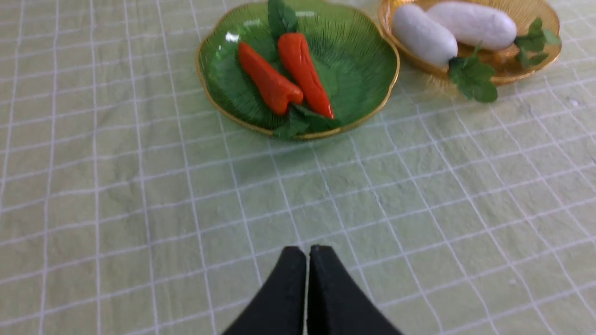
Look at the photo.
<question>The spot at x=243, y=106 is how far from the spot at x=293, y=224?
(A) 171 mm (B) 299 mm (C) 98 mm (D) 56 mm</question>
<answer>A</answer>
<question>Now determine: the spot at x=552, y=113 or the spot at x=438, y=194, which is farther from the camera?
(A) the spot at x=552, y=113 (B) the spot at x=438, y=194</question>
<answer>A</answer>
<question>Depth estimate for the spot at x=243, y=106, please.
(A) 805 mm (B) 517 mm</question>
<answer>B</answer>
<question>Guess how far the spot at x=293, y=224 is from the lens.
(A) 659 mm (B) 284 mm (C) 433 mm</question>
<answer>C</answer>
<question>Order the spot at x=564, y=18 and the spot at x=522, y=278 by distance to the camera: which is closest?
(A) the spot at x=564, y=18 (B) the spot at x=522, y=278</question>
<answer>B</answer>
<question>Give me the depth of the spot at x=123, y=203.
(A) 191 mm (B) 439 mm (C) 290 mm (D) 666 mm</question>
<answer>B</answer>
